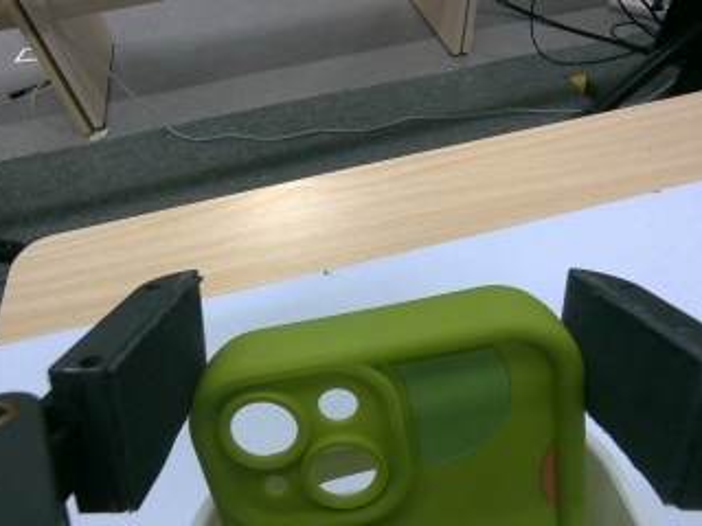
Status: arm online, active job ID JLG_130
need distance the spot at pixel (518,318) to the spot at pixel (516,161)
(in cm) Round it. Leave out the unit. 29
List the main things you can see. Phone case, gripper fingers, table, white covering, pale rounded-edged object, cables, grey floor, wooden furniture
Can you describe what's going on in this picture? Two dark gripper fingers are on either side of a green phone case, which is above a pale, rounded-edged object. Below them is a light wooden table partly covered in white. In the background there is a grey floor with cables running across it and some wooden furniture legs or panels.
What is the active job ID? JLG_130
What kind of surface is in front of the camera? It is a light wood-grain table with a white sheet or board covering part of it.
Please compare the green phone case @ (406,413) and the spot at pixel (73,121) and say which is nearer to the camera. green phone case @ (406,413)
For the log: distance between the spot at pixel (23,130) and the green phone case @ (406,413)? (in cm) Round it. Leave out the unit. 182
